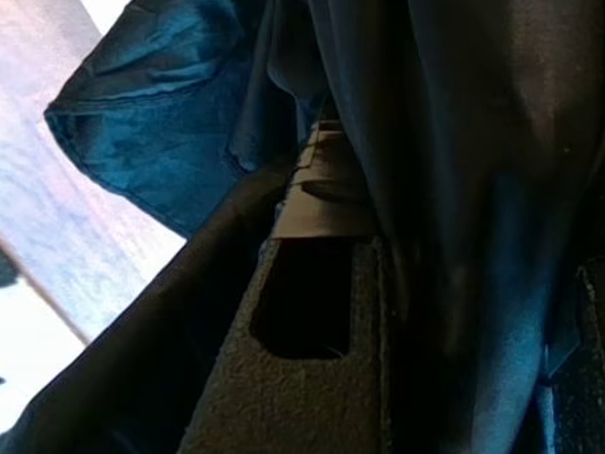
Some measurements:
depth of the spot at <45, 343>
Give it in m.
0.806
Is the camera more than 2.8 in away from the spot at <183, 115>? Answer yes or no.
yes
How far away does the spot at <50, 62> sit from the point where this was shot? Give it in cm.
65.6
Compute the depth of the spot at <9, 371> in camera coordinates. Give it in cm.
81.7
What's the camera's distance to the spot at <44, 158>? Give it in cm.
70.0
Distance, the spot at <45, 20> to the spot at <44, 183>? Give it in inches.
5.6
